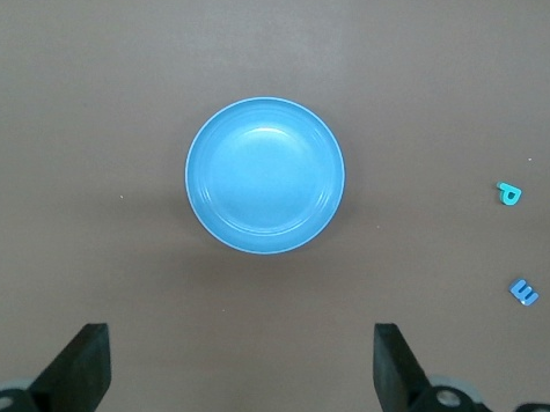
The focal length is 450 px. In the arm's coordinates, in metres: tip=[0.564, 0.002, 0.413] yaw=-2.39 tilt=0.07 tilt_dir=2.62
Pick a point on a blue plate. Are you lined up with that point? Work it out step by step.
Blue plate: pixel (263, 167)
Spot straight below the gripper: (256, 163)
Offset right in the image ≈ 0.009 m
Offset up in the image ≈ -0.005 m
Image right, in the arm's axes = (cos(yaw), sin(yaw)) = (cos(-2.39), sin(-2.39)) = (-0.731, -0.683)
Image up, in the arm's axes = (-sin(yaw), cos(yaw)) = (0.683, -0.731)
Move = offset right * image right + offset up * image up = 0.009 * (-0.731, -0.683) + (-0.005) * (0.683, -0.731) = (-0.010, -0.002) m
Goal = tip + move = (0.564, 0.002) + (-0.010, -0.002) = (0.554, 0.000) m
Length of the move = sqrt((-0.010)^2 + (-0.002)^2) = 0.010 m
Lined up (within 0.02 m)? 0.010 < 0.02, so yes
